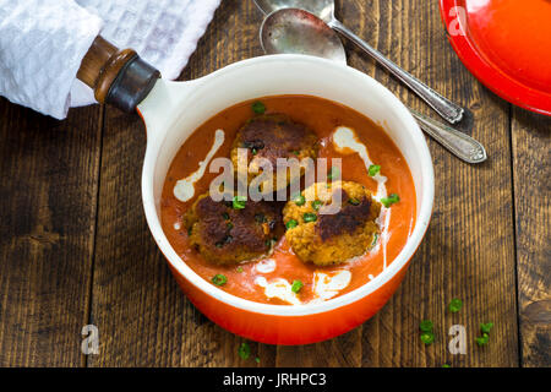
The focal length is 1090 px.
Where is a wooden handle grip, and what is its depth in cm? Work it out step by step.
Pixel: (116, 75)
Edge pixels: (85, 55), (147, 92)
Size in the image = √((147 − 85)² + (92 − 55)²) = 72 px
Real size ≈ 4.3 cm
Distance from the camera = focal length × real size / size in the image = 1090 × 4.3 / 72 = 65.1 cm
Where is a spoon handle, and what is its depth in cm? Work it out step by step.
Pixel: (405, 77)
Edge pixels: (332, 21), (461, 119)
Size in the image = √((461 − 332)² + (119 − 21)²) = 162 px
Real size ≈ 10.9 cm
Distance from the camera = focal length × real size / size in the image = 1090 × 10.9 / 162 = 73.3 cm
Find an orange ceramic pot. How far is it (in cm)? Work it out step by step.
Pixel: (263, 82)
Edge pixels: (236, 63), (332, 337)
Size in the image = √((332 − 236)² + (337 − 63)²) = 290 px
Real size ≈ 17.8 cm
Distance from the camera = focal length × real size / size in the image = 1090 × 17.8 / 290 = 66.9 cm
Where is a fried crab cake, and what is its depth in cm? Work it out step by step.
Pixel: (331, 227)
Edge pixels: (285, 235), (380, 208)
Size in the image = √((380 − 285)² + (235 − 208)²) = 99 px
Real size ≈ 6.1 cm
Distance from the camera = focal length × real size / size in the image = 1090 × 6.1 / 99 = 67.2 cm
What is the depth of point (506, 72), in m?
0.722
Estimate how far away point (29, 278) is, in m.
0.717
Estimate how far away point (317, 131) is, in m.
0.704
